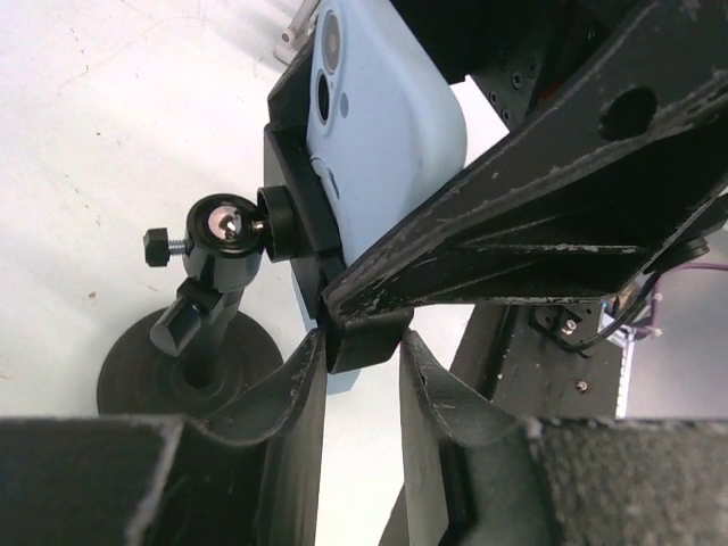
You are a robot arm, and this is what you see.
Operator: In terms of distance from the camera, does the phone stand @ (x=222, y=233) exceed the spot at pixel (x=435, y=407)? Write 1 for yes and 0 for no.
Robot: 1
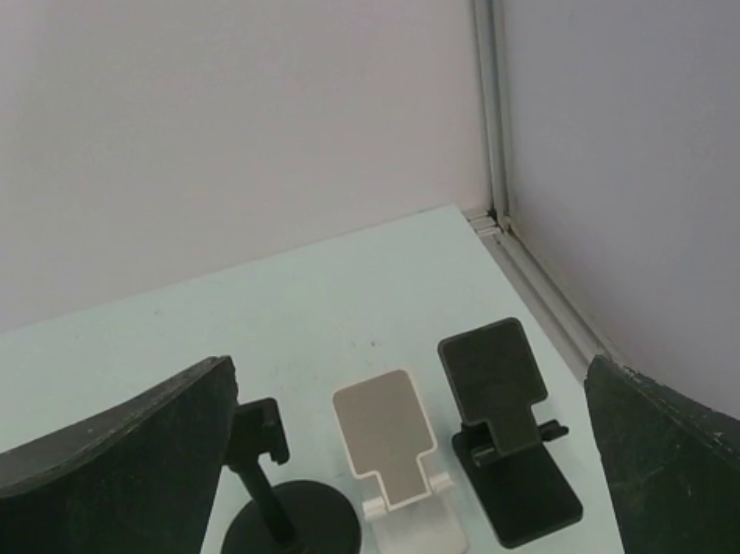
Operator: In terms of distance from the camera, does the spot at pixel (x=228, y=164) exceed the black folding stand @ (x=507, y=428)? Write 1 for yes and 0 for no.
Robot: 1
